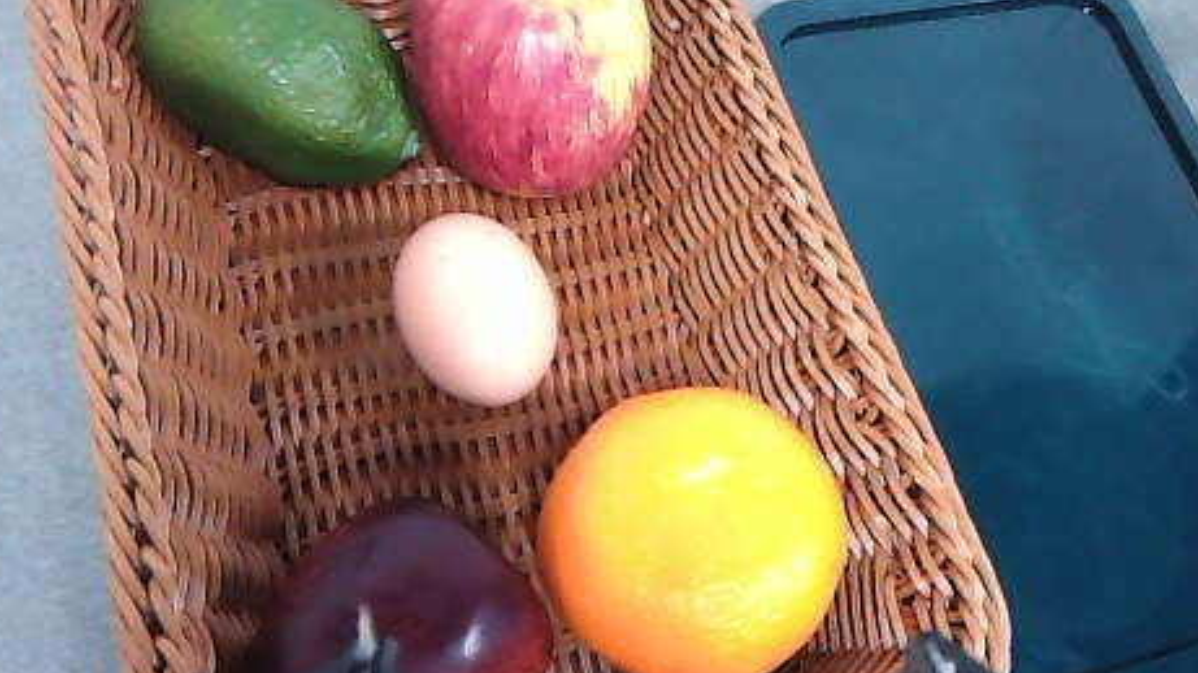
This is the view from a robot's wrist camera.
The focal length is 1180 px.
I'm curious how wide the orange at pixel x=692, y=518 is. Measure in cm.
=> 7cm
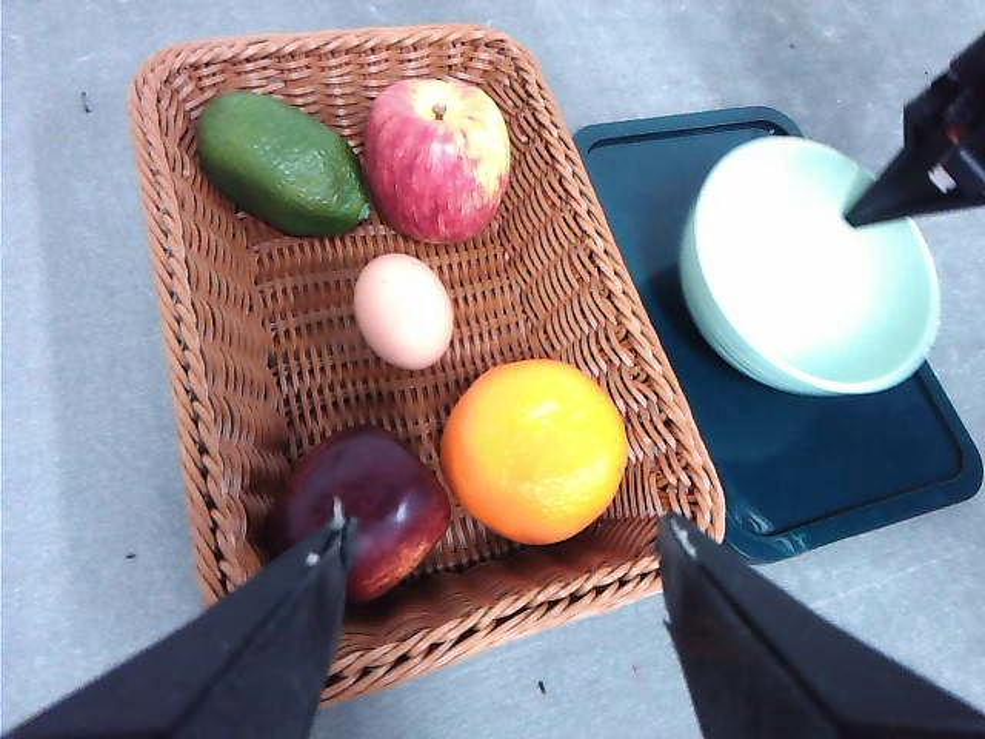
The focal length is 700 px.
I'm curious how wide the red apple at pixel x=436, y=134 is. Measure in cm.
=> 7cm
